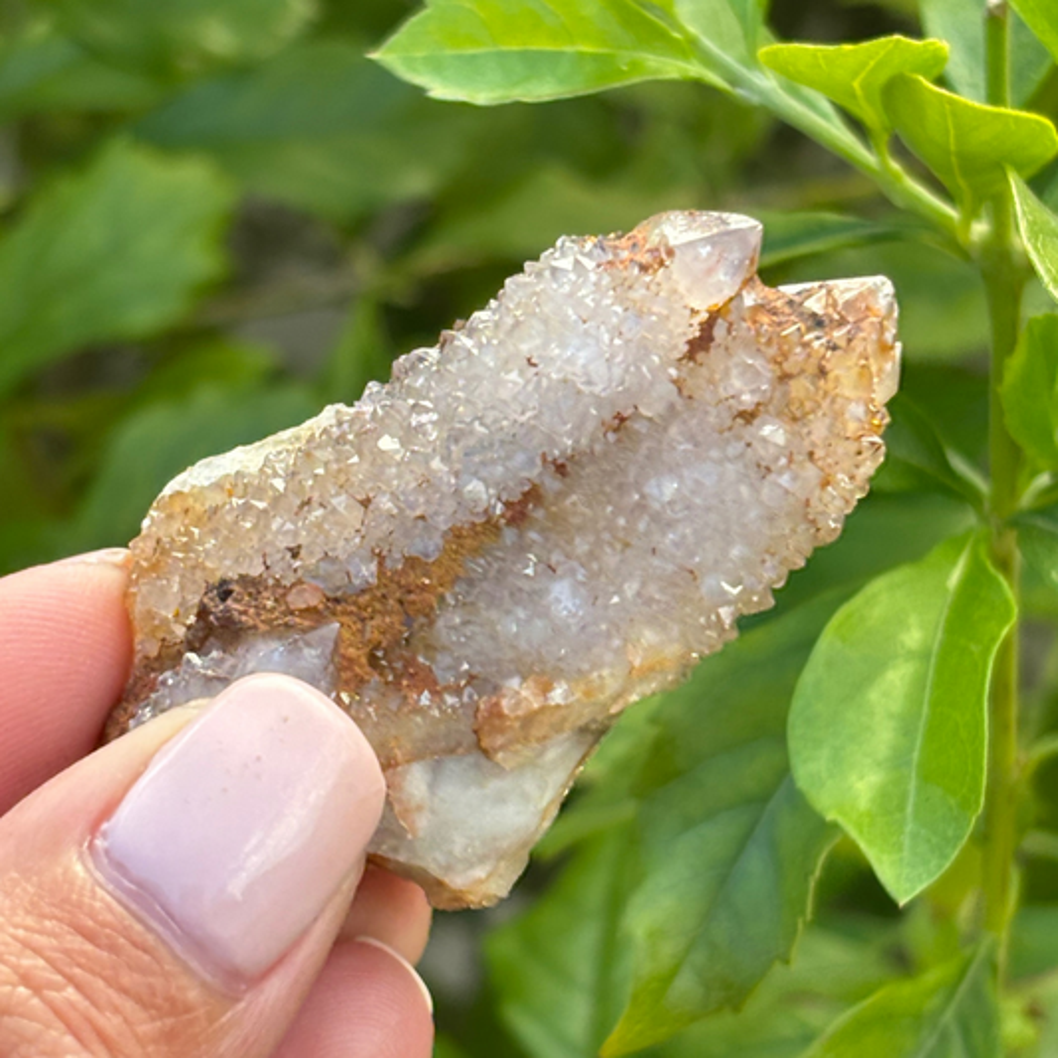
How far apart are the surface at (x=340, y=592) and the spirit quartz specimen near (x=527, y=529) in real space, point to point?
1.4 centimetres.

The green leaf near (x=723, y=836) from the surface at (x=70, y=888), distance?
5.0 centimetres.

What depth would a depth sensor at the camera report for the green leaf near (x=723, y=836)?
14.6 centimetres.

Estimate how far from the lens the spirit quartz specimen near (x=527, y=529) is.
13.2 centimetres.

